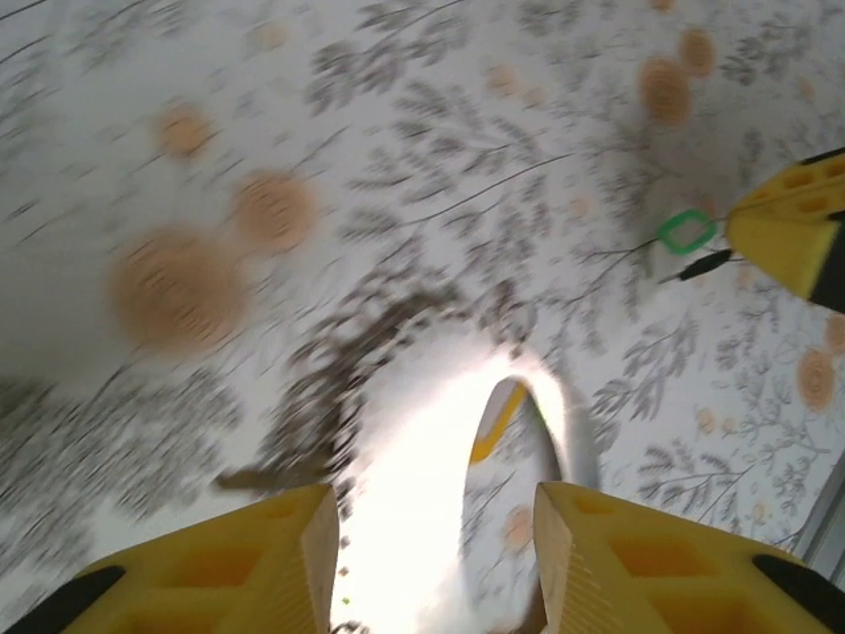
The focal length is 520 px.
> Does aligning the hand with the green key at (x=684, y=233) involve moving right?
yes
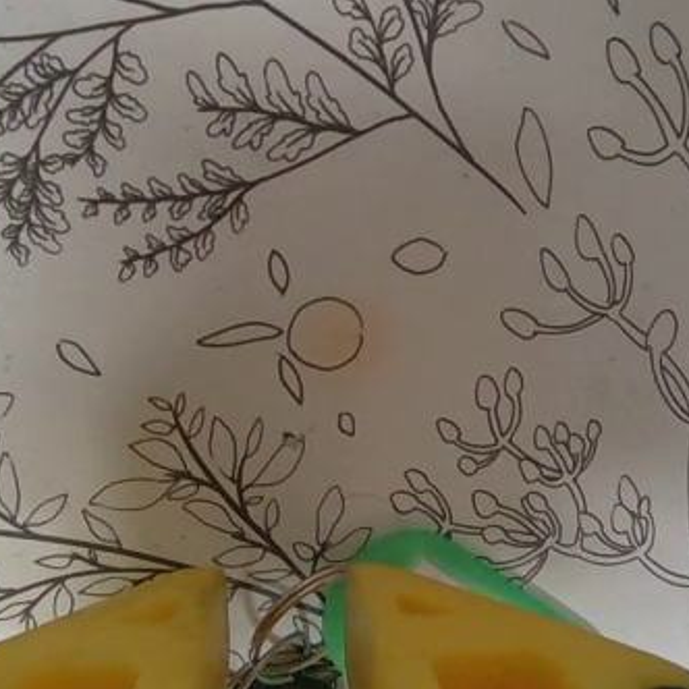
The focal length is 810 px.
> Does aligning the hand with the green key at (x=449, y=557) involve moving right?
yes
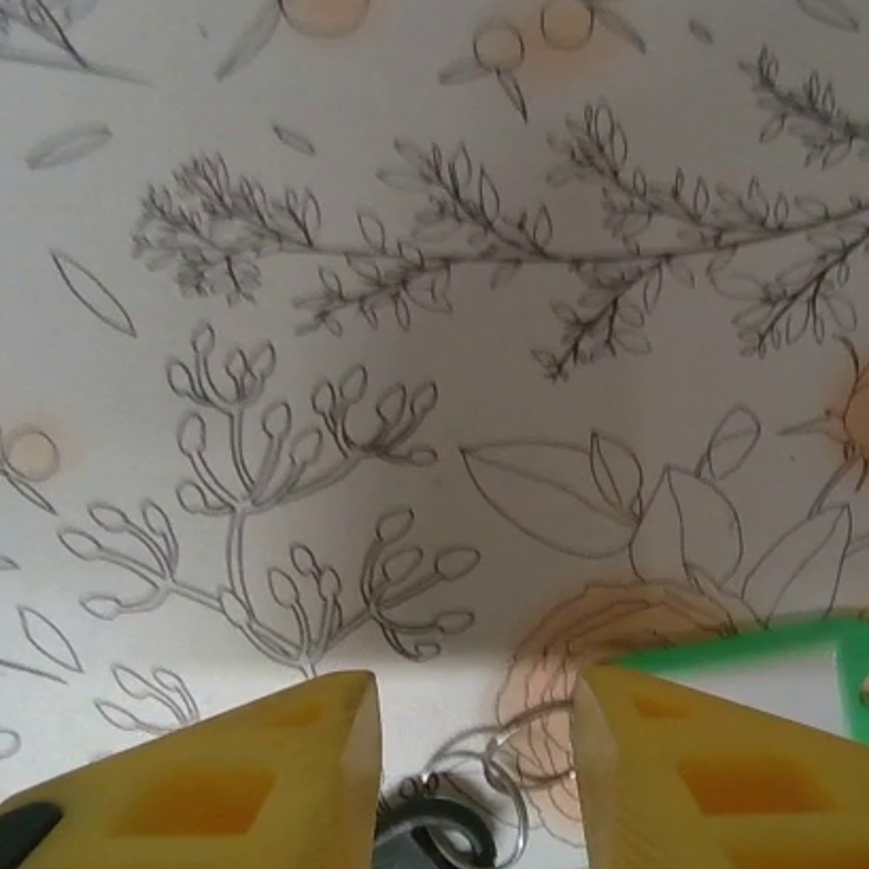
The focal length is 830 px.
> Does aligning the hand with the green key at (x=778, y=670) involve moving right?
yes
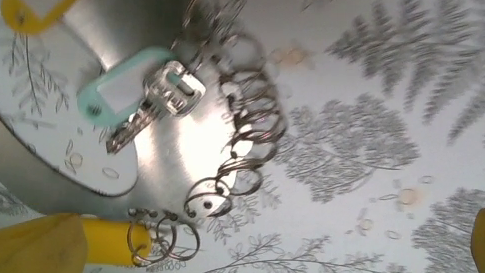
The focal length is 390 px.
> Does aligning the hand with the round disc at (x=37, y=95) involve moving right?
no
